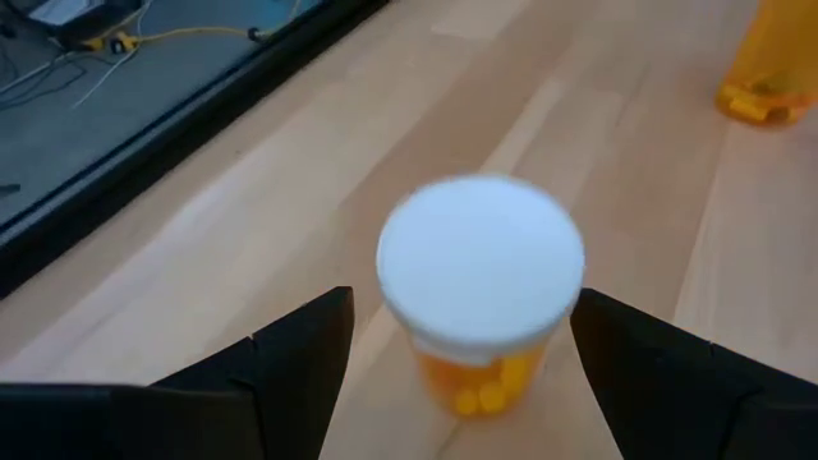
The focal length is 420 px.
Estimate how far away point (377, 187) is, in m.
0.201
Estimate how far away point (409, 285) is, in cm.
9.6
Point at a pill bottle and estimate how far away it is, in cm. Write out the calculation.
Location: (482, 294)
Endpoints: (404, 329), (584, 253)
Size in the image = sqrt((584 - 404)**2 + (329 - 253)**2) = 195 px
Physical size ~ 4.5 cm
Depth = focal length * physical size / size in the image = 420 * 4.5 / 195 = 9.7 cm
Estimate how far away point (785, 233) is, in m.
0.163
